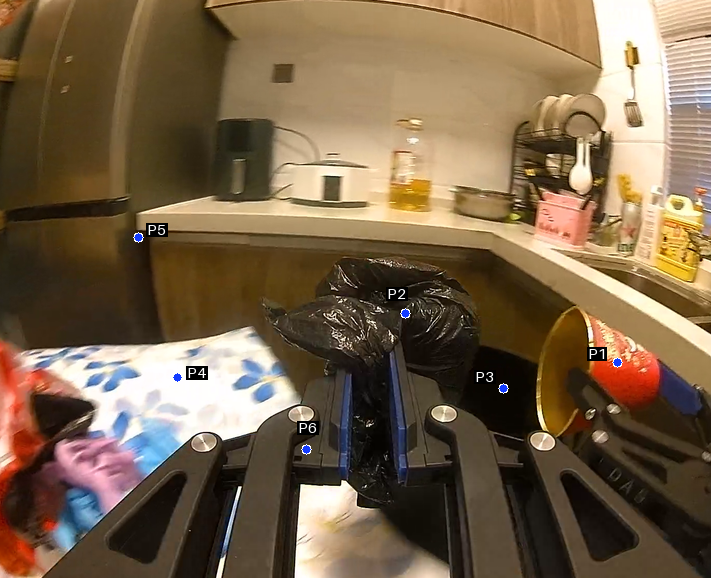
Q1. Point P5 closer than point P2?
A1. no

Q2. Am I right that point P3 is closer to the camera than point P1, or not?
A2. no

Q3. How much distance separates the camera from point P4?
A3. roughly 39.1 cm

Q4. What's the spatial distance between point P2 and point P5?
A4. roughly 91.4 cm

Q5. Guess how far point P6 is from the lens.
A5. roughly 7.1 cm

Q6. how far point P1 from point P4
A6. roughly 48.5 cm

